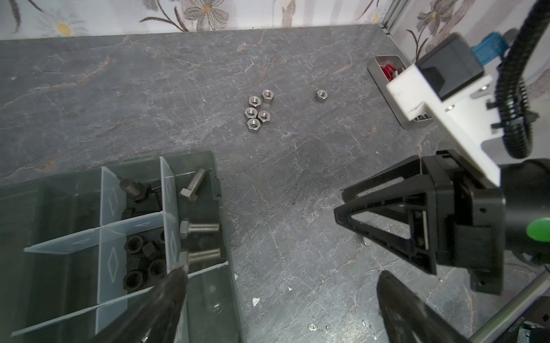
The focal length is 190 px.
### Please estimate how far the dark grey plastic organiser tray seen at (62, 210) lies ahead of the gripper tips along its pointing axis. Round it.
6 in more.

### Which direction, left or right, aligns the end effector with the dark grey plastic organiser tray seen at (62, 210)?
My answer: left.

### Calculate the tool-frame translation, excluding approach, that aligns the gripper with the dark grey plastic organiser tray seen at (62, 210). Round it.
Shift 11 in to the left and 3 in down.

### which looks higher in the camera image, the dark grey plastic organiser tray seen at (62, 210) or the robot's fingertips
The dark grey plastic organiser tray seen at (62, 210) is higher in the camera image.

